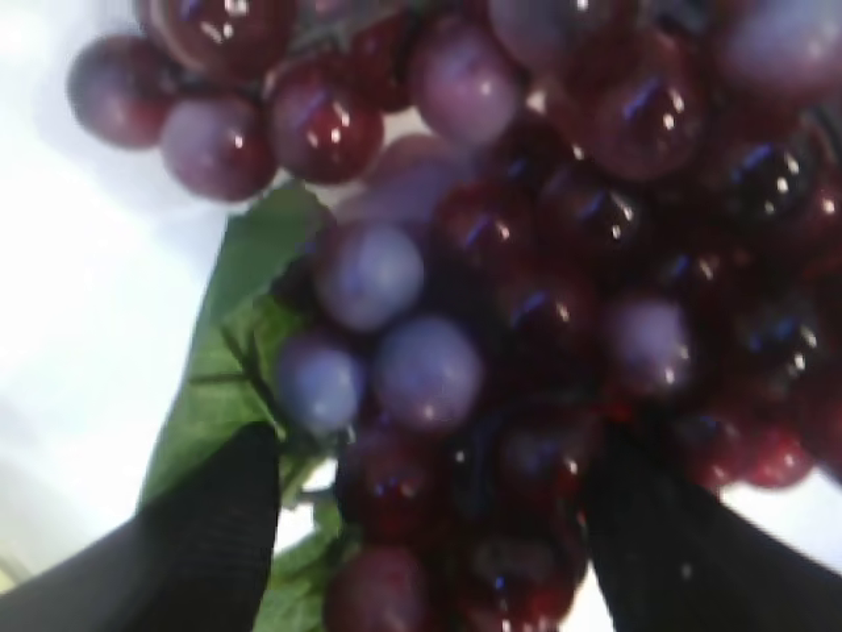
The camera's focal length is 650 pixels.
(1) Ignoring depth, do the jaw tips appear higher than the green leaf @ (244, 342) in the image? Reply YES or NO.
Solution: NO
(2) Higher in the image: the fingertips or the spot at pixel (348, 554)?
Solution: the fingertips
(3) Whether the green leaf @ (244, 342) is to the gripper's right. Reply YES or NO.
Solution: NO
